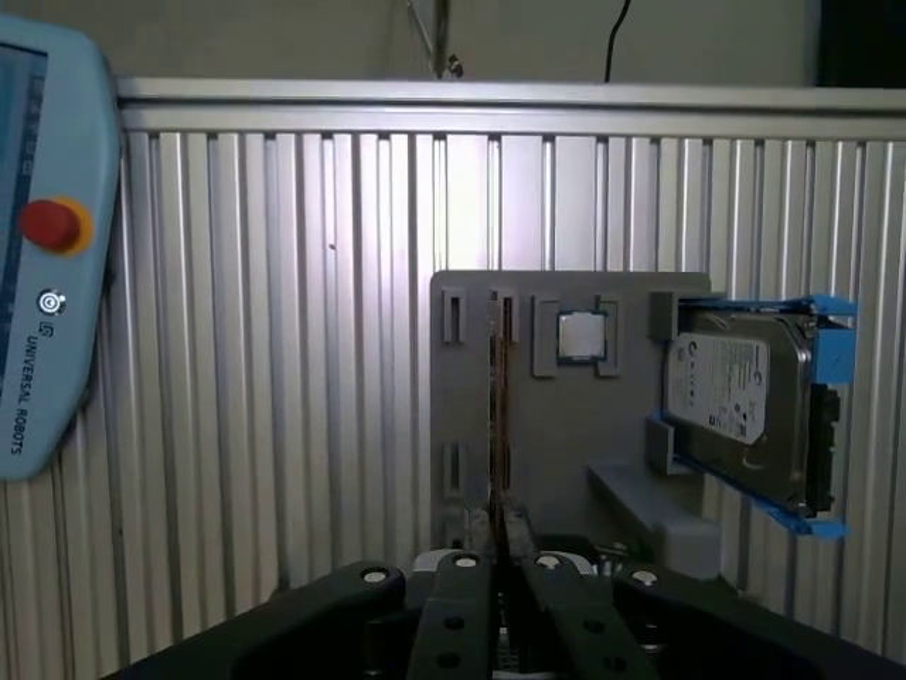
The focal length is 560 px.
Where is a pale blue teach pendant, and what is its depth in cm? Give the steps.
Pixel: (36, 241)
Edges: (60, 29), (60, 439)
Apparent size = 439 - 29 = 410 px
True size ≈ 26.4 cm
Distance from the camera = focal length · true size / apparent size = 560 · 26.4 / 410 = 36.1 cm
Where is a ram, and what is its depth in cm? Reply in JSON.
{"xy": [499, 411], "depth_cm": 40.1}
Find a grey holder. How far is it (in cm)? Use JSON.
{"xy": [474, 427], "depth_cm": 40.5}
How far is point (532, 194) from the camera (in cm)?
40.2
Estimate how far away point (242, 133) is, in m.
0.389
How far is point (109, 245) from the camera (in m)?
0.387
